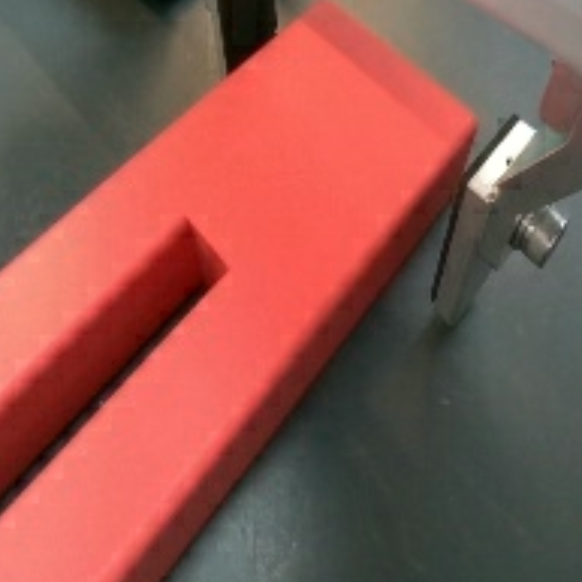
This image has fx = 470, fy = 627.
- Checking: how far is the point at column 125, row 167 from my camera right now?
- roughly 12.8cm
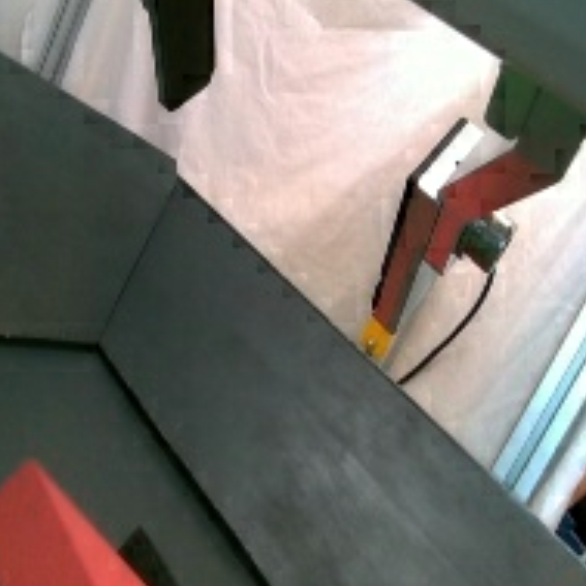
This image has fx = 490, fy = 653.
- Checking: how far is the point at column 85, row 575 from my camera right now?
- roughly 14.9cm
